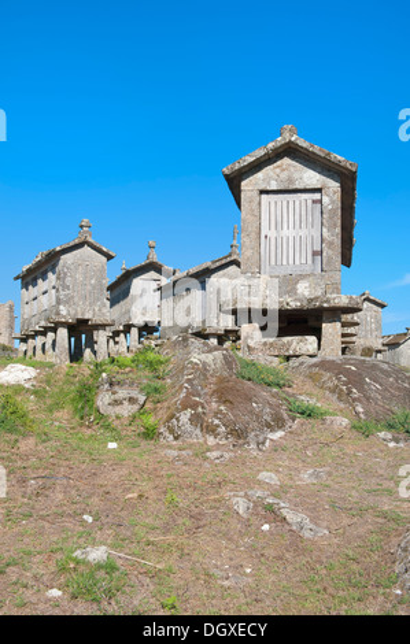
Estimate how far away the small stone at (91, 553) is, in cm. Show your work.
Edges: (73, 555), (109, 552)
Actual size ≈ 25.9 cm
Size in pixels = sqrt((109 - 73)^2 + (555 - 552)^2) = 36 px
Focal length ≈ 600 px
Depth = focal length * actual size / size in pixels = 600 * 25.9 / 36 = 431.7 cm
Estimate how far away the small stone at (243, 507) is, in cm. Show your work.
Edges: (242, 496), (242, 517)
Actual size ≈ 18.2 cm
Size in pixels = 517 - 496 = 21 px
Depth = focal length * actual size / size in pixels = 600 * 18.2 / 21 = 520.0 cm
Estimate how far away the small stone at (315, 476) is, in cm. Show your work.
Edges: (301, 475), (327, 475)
Actual size ≈ 27.1 cm
Size in pixels = 327 - 301 = 26 px
Depth = focal length * actual size / size in pixels = 600 * 27.1 / 26 = 625.4 cm
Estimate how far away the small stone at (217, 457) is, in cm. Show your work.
Edges: (206, 456), (229, 456)
Actual size ≈ 25.8 cm
Size in pixels = 229 - 206 = 23 px
Depth = focal length * actual size / size in pixels = 600 * 25.8 / 23 = 673.0 cm
